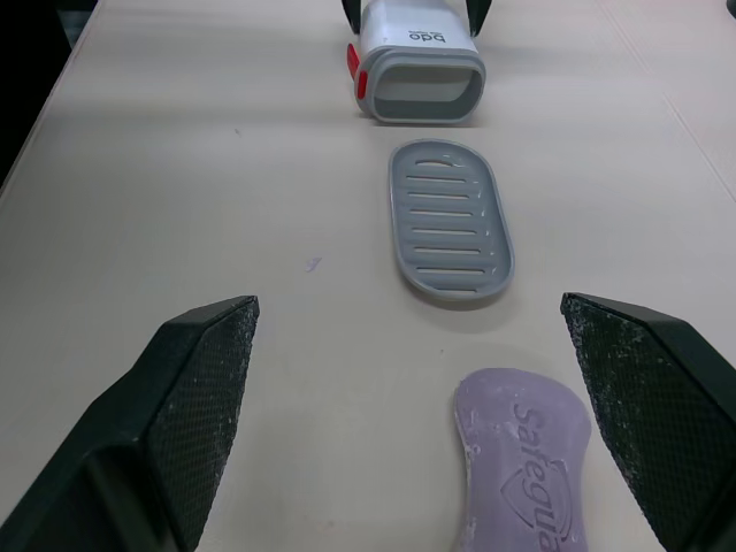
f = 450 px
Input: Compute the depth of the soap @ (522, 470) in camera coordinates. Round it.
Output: About 0.14 m.
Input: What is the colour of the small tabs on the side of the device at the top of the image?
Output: The small tabs on the side of the device are red.
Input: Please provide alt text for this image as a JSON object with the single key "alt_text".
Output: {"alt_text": "A robot gripper's dark, textured fingers frame a pale tabletop holding a purple bar of soap, a slotted grey dish, and a white and grey device with red parts."}
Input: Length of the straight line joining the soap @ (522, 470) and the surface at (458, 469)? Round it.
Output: About 0.02 m.
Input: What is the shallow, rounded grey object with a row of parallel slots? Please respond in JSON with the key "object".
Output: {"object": "soap dish"}
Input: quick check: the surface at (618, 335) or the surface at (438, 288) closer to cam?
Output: The surface at (618, 335).
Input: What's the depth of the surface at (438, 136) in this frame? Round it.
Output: About 0.27 m.
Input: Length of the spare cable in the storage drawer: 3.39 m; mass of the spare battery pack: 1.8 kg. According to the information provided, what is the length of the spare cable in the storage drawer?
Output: 3.39 m
